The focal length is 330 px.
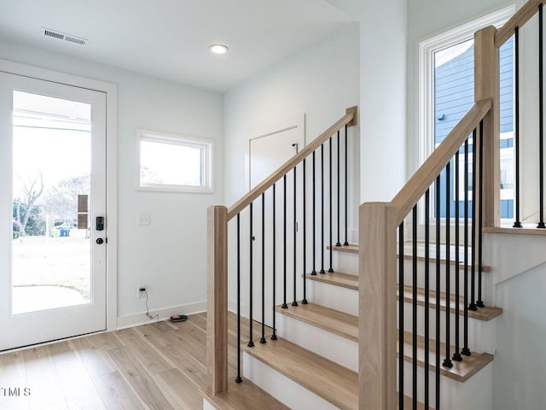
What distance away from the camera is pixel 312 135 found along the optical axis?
3.00 metres

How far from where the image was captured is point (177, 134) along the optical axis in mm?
3777

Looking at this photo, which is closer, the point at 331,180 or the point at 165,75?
the point at 331,180

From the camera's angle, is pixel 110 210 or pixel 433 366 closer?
pixel 433 366

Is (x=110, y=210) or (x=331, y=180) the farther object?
(x=110, y=210)

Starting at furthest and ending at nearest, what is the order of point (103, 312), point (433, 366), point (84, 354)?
1. point (103, 312)
2. point (84, 354)
3. point (433, 366)

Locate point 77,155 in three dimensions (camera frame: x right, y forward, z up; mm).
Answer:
(-1864, 3152, 467)

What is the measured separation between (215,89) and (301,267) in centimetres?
242

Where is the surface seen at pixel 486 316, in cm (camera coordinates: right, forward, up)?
(96, 149, -50)

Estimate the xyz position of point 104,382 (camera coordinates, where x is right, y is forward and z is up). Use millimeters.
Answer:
(-1170, 2299, -1229)

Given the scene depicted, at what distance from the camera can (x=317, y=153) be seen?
2896 millimetres

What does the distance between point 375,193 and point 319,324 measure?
1176 millimetres

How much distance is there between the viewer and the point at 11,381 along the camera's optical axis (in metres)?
2.31

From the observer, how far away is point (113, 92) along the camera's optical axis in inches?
132

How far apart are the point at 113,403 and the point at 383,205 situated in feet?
6.82

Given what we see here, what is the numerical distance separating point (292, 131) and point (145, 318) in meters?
2.47

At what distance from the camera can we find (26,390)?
87.0 inches

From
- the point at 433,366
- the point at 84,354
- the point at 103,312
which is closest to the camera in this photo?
the point at 433,366

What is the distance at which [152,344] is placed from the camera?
2939 mm

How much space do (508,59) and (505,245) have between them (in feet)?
5.46

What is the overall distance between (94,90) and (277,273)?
8.32ft

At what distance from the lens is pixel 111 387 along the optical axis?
2236 millimetres

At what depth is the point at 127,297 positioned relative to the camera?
3424 mm
